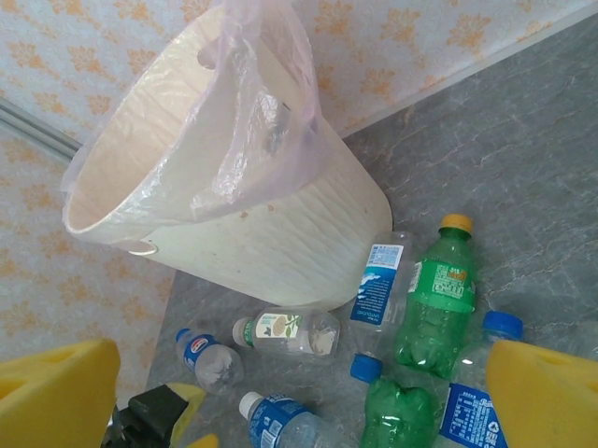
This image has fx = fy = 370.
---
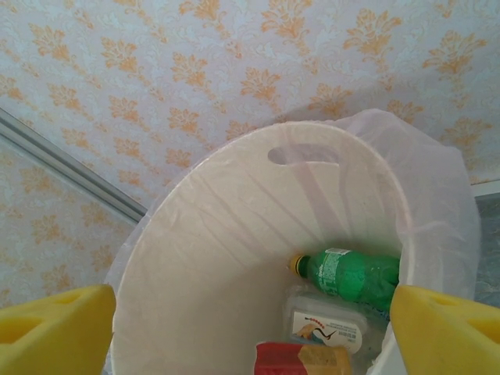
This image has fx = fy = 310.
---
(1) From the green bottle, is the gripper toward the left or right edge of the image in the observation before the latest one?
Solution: left
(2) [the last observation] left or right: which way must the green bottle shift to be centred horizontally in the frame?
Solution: left
